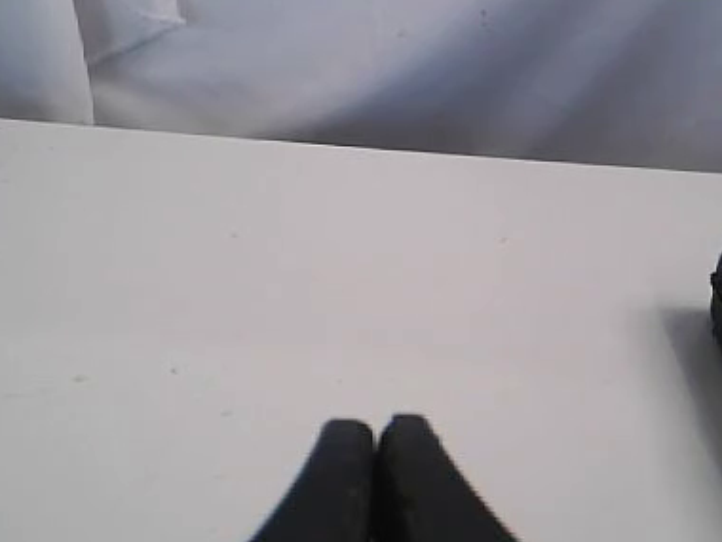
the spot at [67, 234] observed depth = 21.3 in
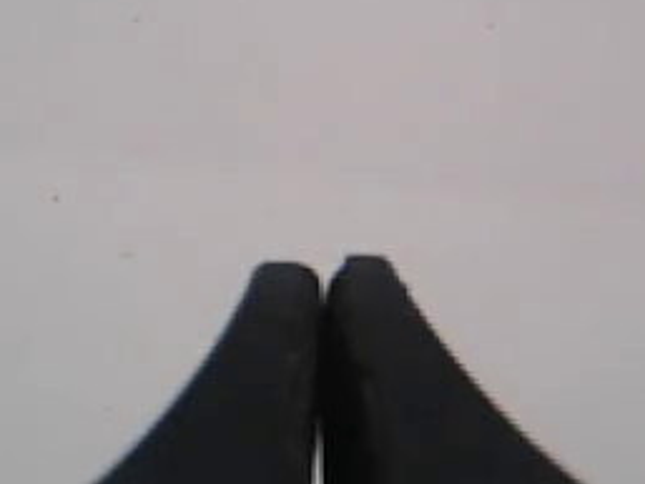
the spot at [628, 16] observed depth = 22.4 in
